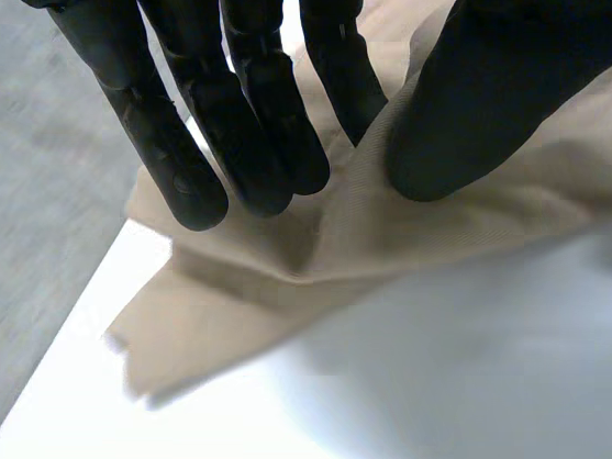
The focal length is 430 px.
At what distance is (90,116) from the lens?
48.3 centimetres

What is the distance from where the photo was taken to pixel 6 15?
1.445 feet

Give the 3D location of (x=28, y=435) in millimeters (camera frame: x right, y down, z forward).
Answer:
(-220, 163, 345)

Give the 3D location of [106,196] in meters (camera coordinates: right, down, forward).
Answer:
(-0.224, -0.038, 0.485)

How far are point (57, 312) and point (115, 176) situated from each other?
0.521 ft

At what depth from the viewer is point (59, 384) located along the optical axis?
360mm

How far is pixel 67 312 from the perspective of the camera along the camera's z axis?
0.446m

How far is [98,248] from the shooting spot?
473mm

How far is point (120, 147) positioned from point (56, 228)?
0.382 ft

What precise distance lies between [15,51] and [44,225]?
18.3cm

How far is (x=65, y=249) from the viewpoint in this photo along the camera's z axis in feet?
1.479

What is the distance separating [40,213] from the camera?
0.440 m

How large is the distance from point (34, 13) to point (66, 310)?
317 mm

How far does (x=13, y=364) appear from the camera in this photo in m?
0.410

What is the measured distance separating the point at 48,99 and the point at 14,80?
0.033 metres

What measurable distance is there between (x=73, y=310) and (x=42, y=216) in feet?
0.329

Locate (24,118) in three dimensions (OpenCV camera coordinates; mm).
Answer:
(-287, -114, 440)

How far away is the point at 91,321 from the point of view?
1.282 feet

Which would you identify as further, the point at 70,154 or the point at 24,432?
the point at 70,154
